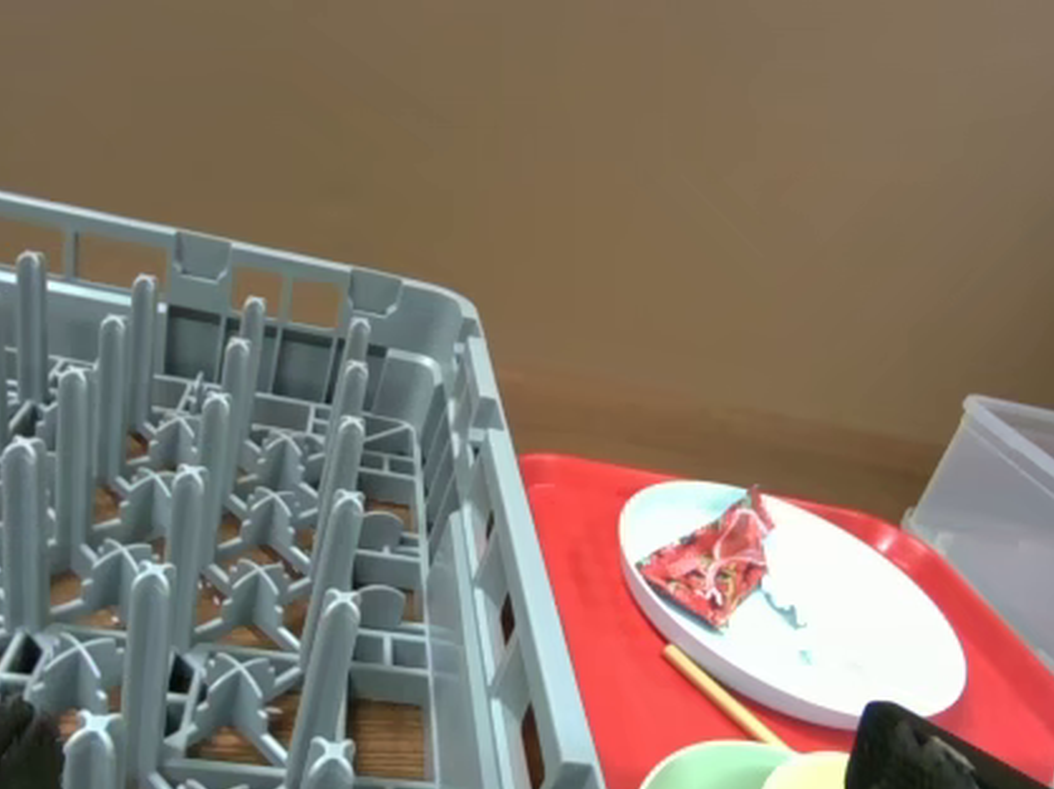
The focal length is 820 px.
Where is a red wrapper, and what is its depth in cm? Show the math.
Pixel: (702, 570)
Edges: (698, 530), (743, 599)
Size in pixels = √((743 − 698)² + (599 − 530)²) = 82 px
True size ≈ 4.5 cm
Distance = focal length × true size / size in pixels = 820 × 4.5 / 82 = 45.0 cm
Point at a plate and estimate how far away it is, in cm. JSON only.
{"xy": [838, 641], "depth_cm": 42.5}
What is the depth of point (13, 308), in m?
0.417
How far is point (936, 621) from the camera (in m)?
0.436
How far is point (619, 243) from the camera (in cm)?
60.7
